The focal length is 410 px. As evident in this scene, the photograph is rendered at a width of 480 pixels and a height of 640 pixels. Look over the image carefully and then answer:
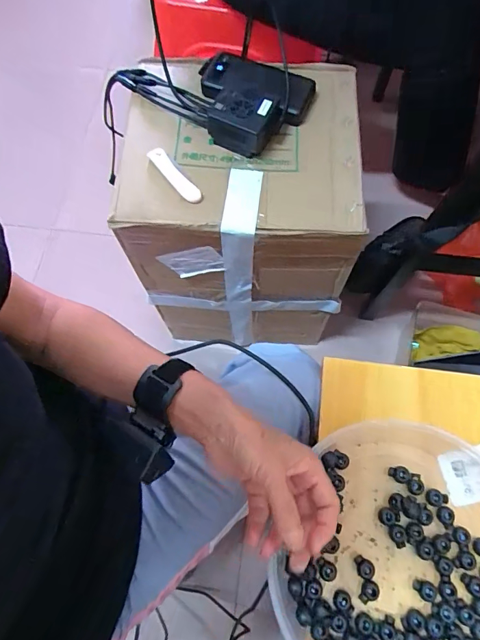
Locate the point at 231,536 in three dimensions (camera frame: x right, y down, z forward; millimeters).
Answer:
(-16, 448, 844)

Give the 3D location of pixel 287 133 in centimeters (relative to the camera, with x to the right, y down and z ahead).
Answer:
(6.6, -26.0, 56.6)

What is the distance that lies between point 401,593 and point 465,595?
0.180 ft

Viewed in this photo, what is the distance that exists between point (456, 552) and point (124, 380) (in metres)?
0.340

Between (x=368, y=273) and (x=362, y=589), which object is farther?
(x=368, y=273)

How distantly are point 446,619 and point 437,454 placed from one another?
0.136 m

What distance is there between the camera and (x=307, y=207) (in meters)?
0.525

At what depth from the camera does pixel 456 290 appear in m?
0.979

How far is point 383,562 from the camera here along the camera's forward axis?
369 mm

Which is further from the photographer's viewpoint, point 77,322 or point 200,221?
point 200,221

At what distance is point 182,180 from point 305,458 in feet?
1.246

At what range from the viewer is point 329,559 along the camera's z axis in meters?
0.369

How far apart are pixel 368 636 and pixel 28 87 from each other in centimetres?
200.0

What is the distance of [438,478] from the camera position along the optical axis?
1.304ft

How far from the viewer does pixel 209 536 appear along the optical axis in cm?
42.0

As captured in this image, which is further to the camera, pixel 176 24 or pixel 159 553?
pixel 176 24

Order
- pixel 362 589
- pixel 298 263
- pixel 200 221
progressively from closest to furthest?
pixel 362 589 < pixel 200 221 < pixel 298 263

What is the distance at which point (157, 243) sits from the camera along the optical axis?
22.36 inches

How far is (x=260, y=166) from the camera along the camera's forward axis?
1.811 feet

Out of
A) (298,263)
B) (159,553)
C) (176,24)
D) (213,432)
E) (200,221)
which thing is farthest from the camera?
(176,24)

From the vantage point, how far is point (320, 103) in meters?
0.597

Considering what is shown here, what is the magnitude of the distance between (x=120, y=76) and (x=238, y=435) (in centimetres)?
53.2

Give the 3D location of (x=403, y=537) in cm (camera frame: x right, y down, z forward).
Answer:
(15.0, 19.9, 36.8)
